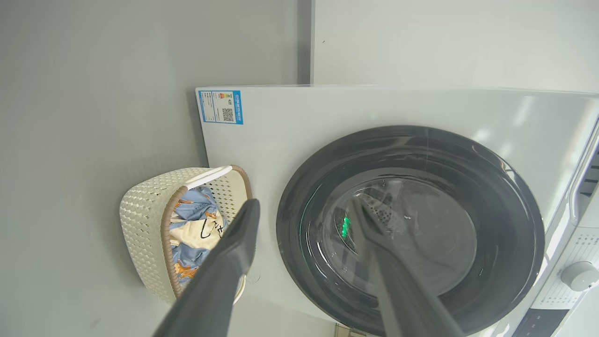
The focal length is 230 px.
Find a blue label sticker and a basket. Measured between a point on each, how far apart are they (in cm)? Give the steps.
Blue label sticker: pixel (219, 103), depth: about 46.7 cm
Basket: pixel (150, 199), depth: about 35.9 cm
Difference in the image plane: about 19.0 cm
Depth difference = 46.7 - 35.9 = 10.8 cm
Total distance = sqrt(difference in the image plane^2 + depth difference^2) = sqrt(19.0^2 + 10.8^2) = 21.9 cm
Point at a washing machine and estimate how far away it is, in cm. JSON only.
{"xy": [466, 163], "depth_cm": 32.8}
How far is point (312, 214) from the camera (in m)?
0.456
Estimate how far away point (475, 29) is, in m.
0.604
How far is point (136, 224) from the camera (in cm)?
35.9
